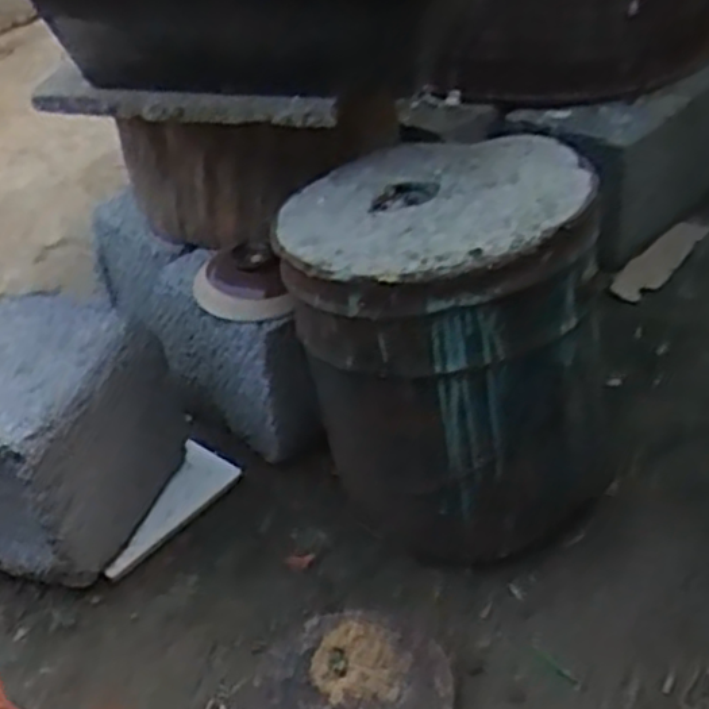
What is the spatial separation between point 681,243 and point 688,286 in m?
0.104

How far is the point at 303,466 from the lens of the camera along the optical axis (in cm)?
101.8

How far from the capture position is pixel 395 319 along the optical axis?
0.758 metres

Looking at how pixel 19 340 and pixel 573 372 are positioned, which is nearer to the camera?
pixel 573 372

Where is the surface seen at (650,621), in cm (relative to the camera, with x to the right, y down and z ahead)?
(27.1, 24.5, 88.0)

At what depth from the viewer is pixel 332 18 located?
30.18 inches

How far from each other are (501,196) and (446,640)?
39.4 cm

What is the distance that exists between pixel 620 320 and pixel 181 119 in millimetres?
636

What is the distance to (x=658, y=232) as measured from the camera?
1464 millimetres

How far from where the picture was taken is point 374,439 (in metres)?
0.856

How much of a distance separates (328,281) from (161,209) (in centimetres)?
33.3

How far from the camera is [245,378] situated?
992mm

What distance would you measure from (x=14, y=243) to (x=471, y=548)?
931mm

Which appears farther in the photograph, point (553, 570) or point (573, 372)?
point (553, 570)

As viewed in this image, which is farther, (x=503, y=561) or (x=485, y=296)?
(x=503, y=561)

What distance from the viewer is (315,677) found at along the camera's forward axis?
81.9cm

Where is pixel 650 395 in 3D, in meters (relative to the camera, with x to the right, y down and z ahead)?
(0.343, 0.047, 1.119)

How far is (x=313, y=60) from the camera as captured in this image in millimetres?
807

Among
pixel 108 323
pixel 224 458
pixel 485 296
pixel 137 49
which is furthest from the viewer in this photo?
pixel 224 458

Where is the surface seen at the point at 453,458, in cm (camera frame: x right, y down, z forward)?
(8.5, 9.0, 83.1)

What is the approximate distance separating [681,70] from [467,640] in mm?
988

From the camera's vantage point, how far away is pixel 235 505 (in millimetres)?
1018

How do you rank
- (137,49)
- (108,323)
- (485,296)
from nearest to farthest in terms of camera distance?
(485,296) → (137,49) → (108,323)
